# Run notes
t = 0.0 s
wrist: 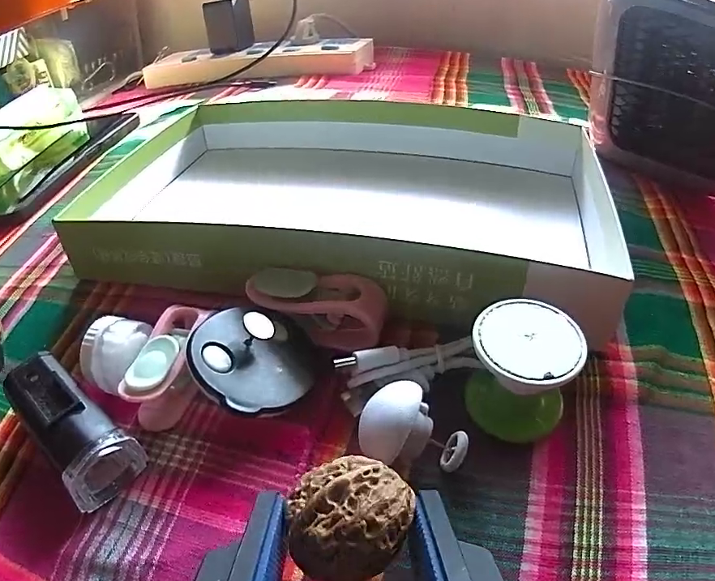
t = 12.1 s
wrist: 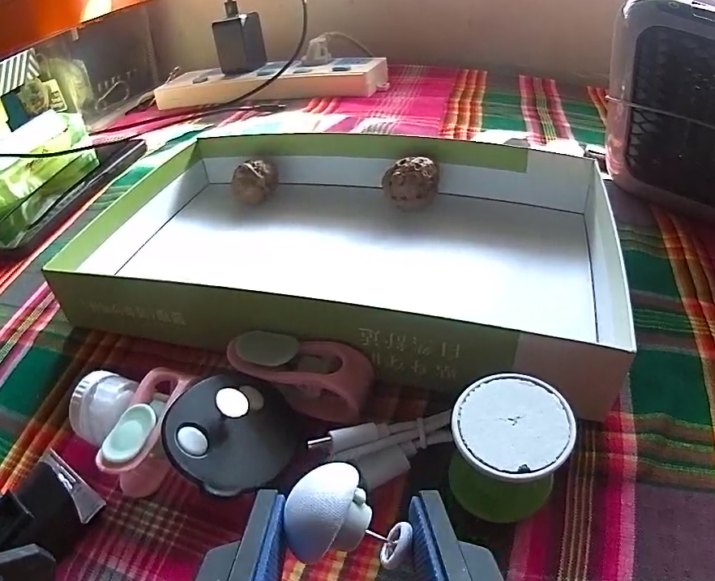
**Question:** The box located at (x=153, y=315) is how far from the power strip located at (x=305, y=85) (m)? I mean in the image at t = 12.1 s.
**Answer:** 0.347 metres

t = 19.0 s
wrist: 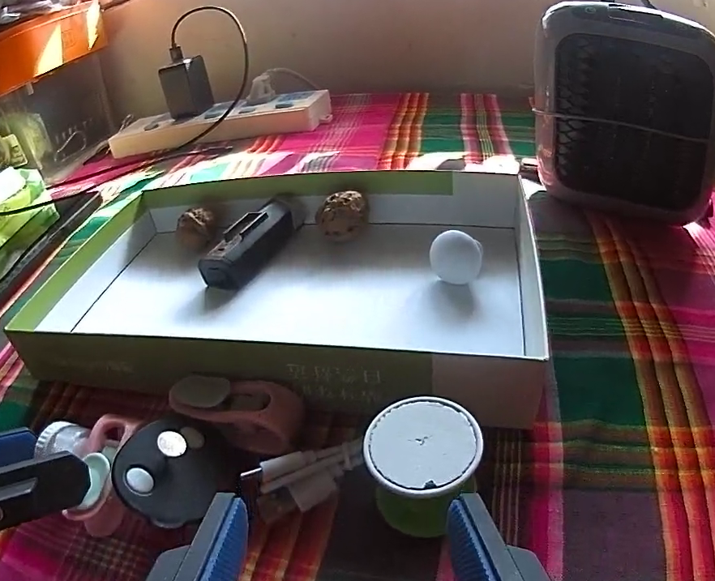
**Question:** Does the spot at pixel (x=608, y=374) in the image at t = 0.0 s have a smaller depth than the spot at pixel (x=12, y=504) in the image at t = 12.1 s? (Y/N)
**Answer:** N

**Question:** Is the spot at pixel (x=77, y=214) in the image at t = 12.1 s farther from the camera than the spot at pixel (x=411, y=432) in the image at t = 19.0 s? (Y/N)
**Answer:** Y

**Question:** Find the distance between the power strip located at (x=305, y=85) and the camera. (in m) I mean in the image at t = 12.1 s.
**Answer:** 0.462 metres

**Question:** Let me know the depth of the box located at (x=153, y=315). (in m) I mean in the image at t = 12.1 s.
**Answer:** 0.190 metres

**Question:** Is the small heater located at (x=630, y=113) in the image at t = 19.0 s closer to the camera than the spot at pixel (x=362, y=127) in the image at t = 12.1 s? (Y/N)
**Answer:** Y

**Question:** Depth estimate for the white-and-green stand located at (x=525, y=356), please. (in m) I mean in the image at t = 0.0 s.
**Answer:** 0.131 metres

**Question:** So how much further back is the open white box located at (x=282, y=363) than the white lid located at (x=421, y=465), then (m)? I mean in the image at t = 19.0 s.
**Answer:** 0.042 metres

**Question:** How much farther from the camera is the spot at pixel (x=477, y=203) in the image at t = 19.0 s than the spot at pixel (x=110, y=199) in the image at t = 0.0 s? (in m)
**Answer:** 0.036 metres

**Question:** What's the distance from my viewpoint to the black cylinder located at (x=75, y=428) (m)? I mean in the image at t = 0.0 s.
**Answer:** 0.129 metres

